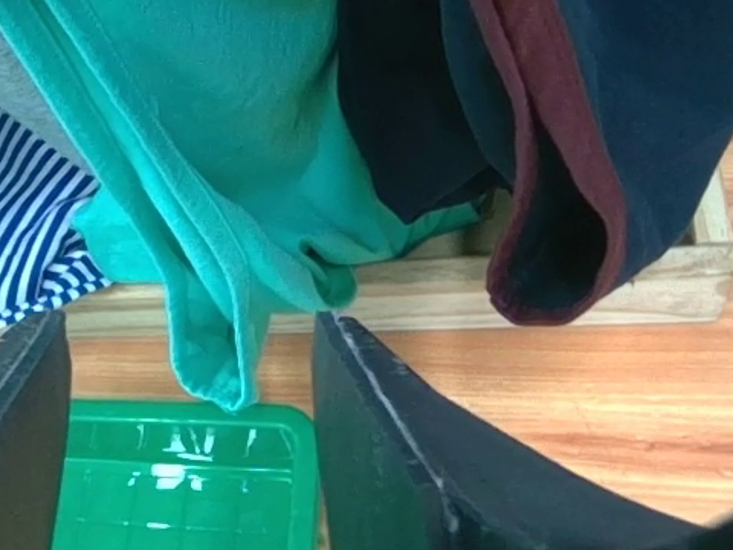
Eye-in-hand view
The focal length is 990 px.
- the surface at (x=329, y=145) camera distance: 453 millimetres
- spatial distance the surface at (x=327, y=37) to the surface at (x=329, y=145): 58 millimetres
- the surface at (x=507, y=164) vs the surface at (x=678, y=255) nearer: the surface at (x=507, y=164)
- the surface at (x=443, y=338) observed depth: 524 millimetres
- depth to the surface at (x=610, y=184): 329 millimetres
